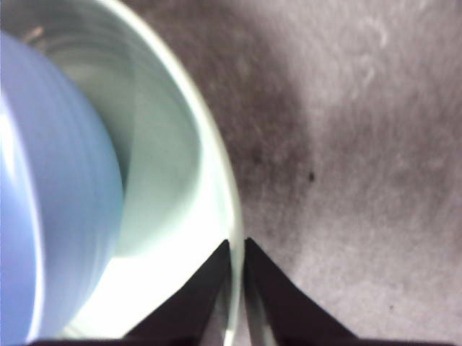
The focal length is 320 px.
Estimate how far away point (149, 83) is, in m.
0.160
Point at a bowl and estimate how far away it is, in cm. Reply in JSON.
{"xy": [50, 187], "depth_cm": 12.3}
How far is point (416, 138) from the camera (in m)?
0.118
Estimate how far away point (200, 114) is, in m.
0.148
